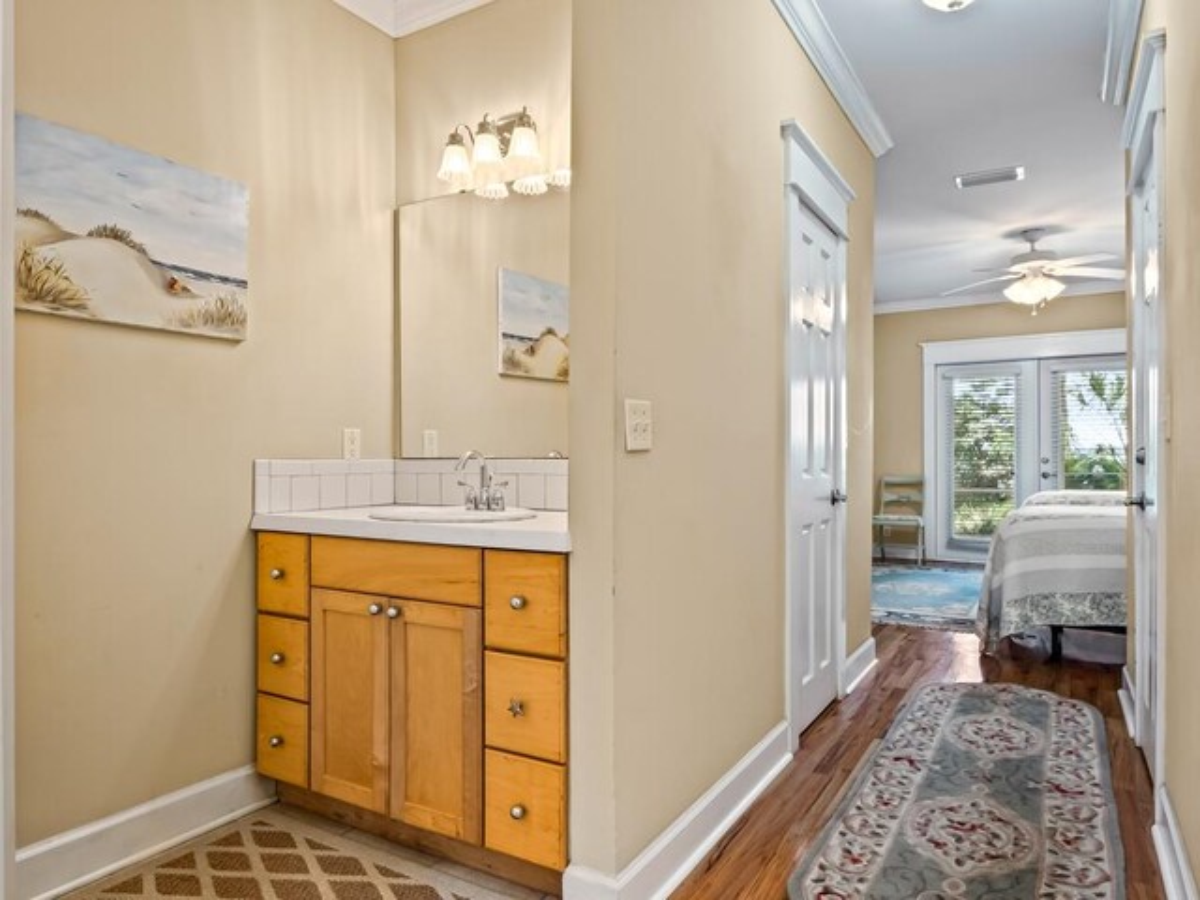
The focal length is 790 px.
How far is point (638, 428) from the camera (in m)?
1.802
